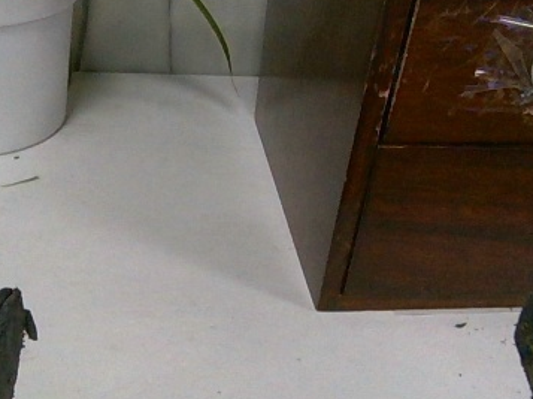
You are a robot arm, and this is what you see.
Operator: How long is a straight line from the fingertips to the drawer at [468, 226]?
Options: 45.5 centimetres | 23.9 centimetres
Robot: 23.9 centimetres
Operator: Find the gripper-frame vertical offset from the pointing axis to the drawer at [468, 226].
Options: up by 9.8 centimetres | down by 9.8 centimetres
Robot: down by 9.8 centimetres
